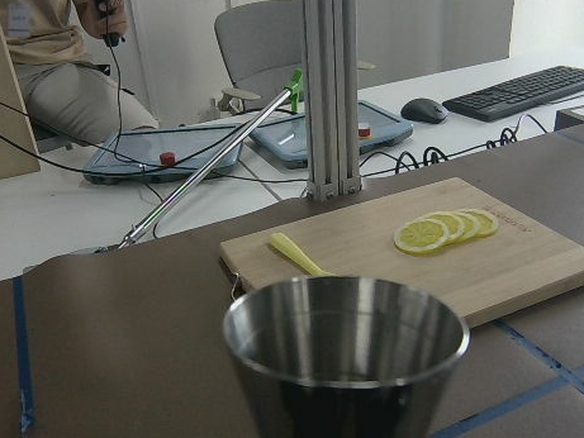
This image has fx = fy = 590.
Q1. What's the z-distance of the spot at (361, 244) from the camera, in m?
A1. 0.638

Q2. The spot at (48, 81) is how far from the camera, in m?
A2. 1.509

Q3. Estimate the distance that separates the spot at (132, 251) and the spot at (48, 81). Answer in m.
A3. 1.003

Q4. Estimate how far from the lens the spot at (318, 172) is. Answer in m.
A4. 0.743

